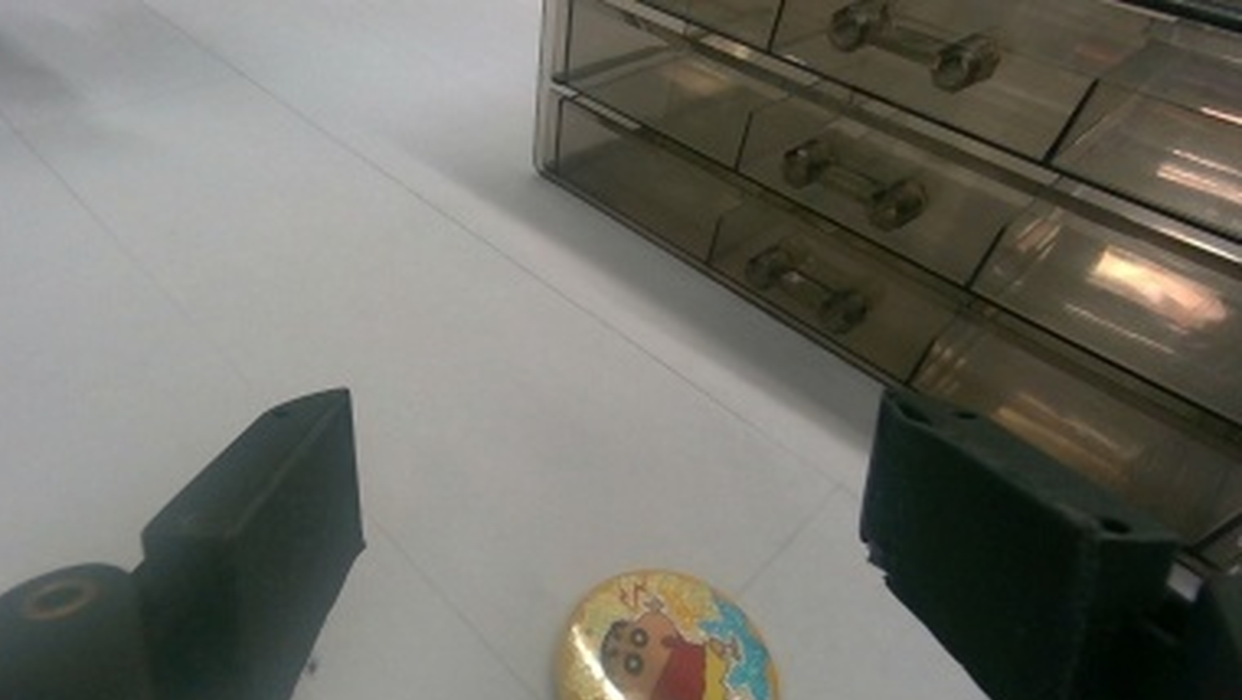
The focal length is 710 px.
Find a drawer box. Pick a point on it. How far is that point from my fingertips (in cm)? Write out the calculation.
Where the fingertips would meet: pixel (604, 432), depth ≈ 11.2 cm
Drawer box: pixel (825, 279), depth ≈ 20.2 cm
Ahead = object depth − fingertip depth = 20.2 − 11.2 = 9.0 cm
Right of the fingertips ≈ 7.0 cm
Down from the fingertips ≈ -3.8 cm
Straight-line distance = √(ahead² + right² + down²) = √(9.0² + 7.0² + (-3.8)²) = 12.0 cm
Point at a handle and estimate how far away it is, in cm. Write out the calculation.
Position in the image: (893, 201)
Edge pixels: (788, 151), (920, 214)
Size in the image = √((920 − 788)² + (214 − 151)²) = 146 px
True size ≈ 3.8 cm
Depth = focal length × true size / size in the image = 710 × 3.8 / 146 = 18.5 cm
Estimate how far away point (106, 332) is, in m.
0.201
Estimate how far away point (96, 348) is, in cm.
19.7
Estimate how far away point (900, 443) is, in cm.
8.8
